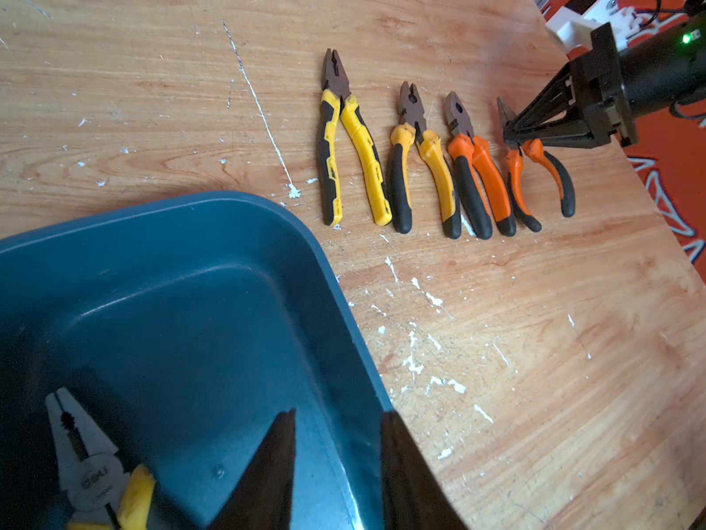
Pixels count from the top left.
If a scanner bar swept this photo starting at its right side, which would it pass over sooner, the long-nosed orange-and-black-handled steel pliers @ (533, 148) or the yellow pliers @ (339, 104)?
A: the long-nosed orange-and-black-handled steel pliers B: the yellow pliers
A

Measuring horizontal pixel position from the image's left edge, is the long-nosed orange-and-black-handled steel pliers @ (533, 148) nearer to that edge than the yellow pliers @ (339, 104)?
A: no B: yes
A

